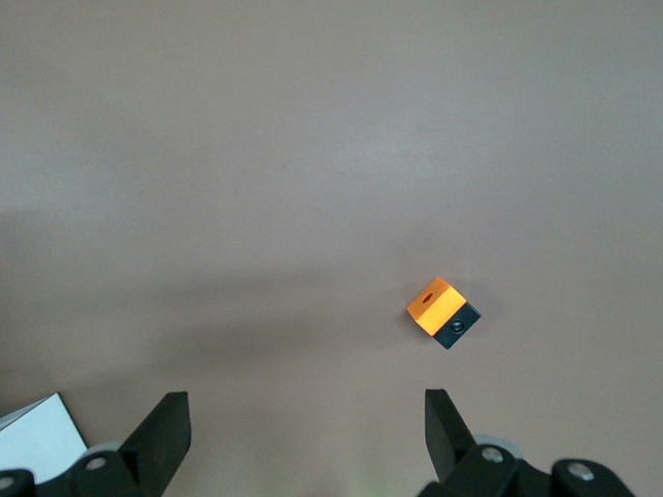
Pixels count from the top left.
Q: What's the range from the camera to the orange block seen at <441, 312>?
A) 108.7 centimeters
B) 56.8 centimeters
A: B
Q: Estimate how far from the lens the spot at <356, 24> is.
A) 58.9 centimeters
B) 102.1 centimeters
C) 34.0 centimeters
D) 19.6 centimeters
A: A
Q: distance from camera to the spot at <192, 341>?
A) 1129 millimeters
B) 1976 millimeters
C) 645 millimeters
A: C
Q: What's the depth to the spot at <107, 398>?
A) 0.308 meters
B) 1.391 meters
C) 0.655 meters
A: C
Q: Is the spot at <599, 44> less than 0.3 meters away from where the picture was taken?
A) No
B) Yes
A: A
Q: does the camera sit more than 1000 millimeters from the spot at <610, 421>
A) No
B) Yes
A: A
